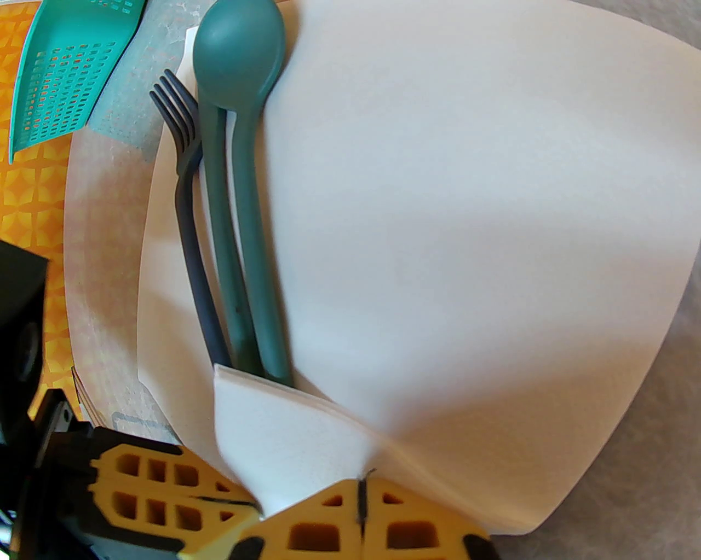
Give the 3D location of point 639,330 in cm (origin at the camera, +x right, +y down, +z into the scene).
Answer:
(5.1, 0.5, 5.0)

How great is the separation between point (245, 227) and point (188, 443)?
127mm

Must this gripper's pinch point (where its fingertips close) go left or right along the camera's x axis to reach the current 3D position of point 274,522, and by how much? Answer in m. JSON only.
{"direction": "left", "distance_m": 0.019}

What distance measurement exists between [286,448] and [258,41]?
0.124m

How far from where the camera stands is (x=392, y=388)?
84 millimetres

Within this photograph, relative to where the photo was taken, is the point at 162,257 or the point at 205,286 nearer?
the point at 205,286

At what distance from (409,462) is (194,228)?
0.105 meters

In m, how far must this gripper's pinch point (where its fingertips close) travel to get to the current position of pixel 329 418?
0.020

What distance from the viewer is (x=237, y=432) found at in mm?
113

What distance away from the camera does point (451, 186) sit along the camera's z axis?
0.069m

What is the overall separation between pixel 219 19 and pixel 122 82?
0.198 metres

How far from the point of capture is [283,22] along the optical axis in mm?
83

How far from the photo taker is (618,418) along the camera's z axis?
0.174ft

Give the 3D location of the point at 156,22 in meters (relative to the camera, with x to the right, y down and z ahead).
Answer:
(-0.138, -0.193, 0.164)

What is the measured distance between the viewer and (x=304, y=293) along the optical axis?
9.7 centimetres

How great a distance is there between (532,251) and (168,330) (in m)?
0.155

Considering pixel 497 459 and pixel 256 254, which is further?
pixel 256 254

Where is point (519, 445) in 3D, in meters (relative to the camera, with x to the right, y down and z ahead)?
(0.034, 0.030, 0.066)

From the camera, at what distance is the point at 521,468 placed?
6.6cm

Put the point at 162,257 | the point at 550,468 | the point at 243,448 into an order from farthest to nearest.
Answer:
the point at 162,257
the point at 243,448
the point at 550,468

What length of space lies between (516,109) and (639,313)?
0.045 meters

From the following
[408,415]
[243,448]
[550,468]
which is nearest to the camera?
[550,468]

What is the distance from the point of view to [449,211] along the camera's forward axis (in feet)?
0.232

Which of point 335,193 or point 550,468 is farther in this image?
point 335,193

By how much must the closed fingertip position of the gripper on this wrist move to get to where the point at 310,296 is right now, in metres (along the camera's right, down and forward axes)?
(-0.014, -0.050, 0.006)

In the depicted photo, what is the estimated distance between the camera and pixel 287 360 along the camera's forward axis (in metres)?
0.103

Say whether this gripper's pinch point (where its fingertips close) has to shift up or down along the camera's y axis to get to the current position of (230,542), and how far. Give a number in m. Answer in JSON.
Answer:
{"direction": "down", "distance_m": 0.035}
